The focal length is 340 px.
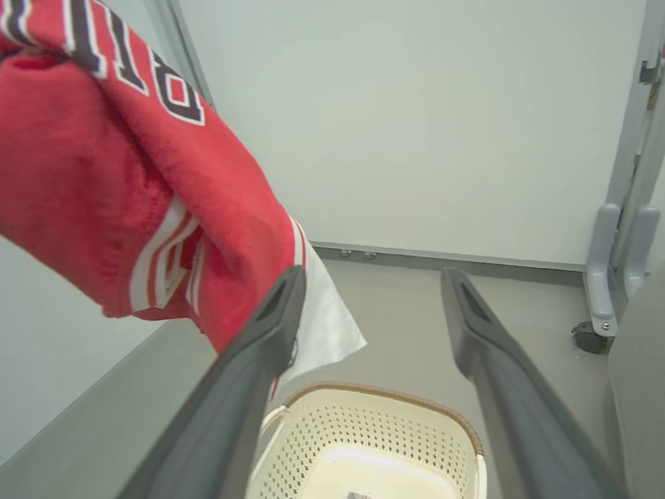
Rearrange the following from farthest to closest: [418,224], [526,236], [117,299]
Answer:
[418,224]
[526,236]
[117,299]

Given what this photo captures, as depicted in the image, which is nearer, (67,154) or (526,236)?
(67,154)

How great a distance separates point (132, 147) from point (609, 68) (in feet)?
2.507

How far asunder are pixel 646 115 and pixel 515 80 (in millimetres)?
248

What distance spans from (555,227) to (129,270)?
0.846 metres

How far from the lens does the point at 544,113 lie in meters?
0.643

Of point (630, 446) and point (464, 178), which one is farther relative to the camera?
point (464, 178)

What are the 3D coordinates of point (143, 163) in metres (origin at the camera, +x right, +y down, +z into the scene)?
(-0.073, -0.033, 0.139)

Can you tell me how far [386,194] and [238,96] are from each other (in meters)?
0.471

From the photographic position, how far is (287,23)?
78.4 centimetres

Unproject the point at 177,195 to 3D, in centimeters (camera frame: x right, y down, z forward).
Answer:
(-6.2, -2.2, 14.3)

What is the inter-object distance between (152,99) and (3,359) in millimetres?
764

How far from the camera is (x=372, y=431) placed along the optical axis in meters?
0.562

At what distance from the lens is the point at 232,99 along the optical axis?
96.2 cm

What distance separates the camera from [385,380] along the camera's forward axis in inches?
27.90

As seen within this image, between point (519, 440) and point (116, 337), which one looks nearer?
point (519, 440)

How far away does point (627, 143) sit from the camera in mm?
601

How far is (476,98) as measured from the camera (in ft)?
2.257

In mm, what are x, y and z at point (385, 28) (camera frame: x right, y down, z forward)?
(109, -447, 701)

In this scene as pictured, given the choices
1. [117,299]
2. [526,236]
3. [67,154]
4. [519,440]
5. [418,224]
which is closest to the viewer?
[519,440]

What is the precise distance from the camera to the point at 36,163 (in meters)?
0.115

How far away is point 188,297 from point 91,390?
90.0 centimetres

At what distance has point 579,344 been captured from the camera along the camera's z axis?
2.145ft
